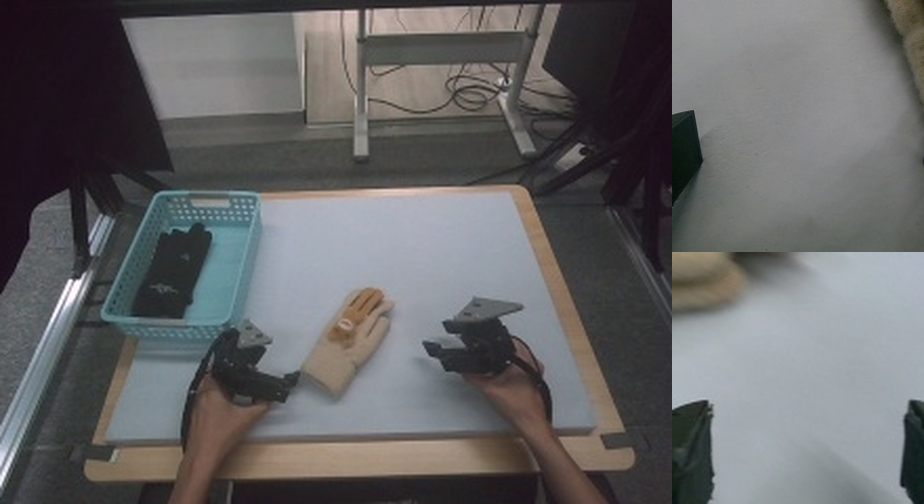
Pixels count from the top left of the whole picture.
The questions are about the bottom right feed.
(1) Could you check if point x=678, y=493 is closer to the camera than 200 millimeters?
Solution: yep
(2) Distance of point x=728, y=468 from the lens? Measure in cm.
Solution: ~12.9 centimeters
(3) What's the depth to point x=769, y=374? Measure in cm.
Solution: ~15.0 centimeters
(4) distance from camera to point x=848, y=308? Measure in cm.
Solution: ~17.0 centimeters
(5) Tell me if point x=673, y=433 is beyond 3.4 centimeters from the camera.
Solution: yep
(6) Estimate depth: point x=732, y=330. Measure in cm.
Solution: ~16.2 centimeters
